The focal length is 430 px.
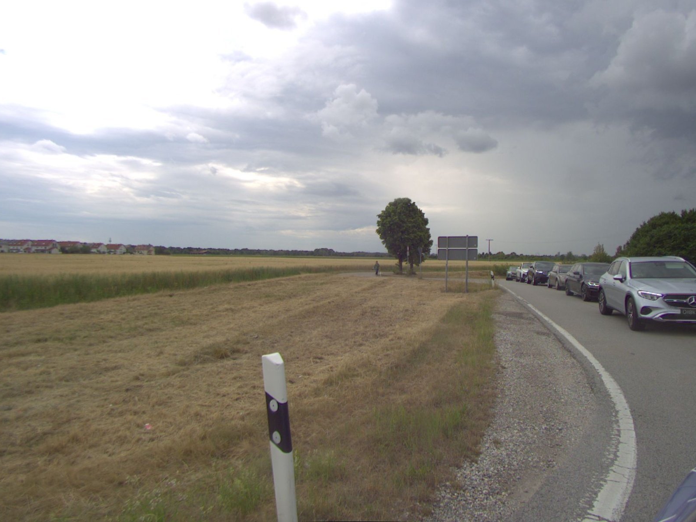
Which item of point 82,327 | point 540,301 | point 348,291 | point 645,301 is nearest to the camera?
point 645,301

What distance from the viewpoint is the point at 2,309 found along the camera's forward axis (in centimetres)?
1248

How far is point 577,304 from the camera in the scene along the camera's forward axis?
1466 cm

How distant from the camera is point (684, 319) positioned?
28.4 feet

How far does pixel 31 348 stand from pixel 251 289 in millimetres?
14358

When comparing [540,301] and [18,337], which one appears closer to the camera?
[18,337]

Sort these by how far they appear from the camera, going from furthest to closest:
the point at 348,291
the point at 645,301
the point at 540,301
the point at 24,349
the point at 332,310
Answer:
the point at 348,291 → the point at 540,301 → the point at 332,310 → the point at 645,301 → the point at 24,349

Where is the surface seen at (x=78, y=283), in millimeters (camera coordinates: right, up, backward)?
(-10069, -826, -16457)

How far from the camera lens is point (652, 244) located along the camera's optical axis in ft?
145

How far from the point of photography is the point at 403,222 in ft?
151

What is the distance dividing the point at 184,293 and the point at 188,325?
7821mm

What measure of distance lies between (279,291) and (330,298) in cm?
381

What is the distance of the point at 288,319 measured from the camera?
11.6 meters

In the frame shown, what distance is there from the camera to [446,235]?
23.1 meters

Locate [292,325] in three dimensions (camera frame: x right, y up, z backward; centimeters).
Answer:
(-133, -148, -1041)

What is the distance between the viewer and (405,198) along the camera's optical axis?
156 ft

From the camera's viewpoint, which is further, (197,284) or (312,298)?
(197,284)

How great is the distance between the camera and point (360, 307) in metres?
14.4

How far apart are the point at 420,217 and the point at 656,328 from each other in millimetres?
44823

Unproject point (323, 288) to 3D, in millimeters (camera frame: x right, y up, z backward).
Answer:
(-1304, -1395, -23200)

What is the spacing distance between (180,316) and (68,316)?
8.78 feet

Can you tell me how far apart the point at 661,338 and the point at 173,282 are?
20190 millimetres

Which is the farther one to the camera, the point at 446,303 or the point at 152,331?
the point at 446,303
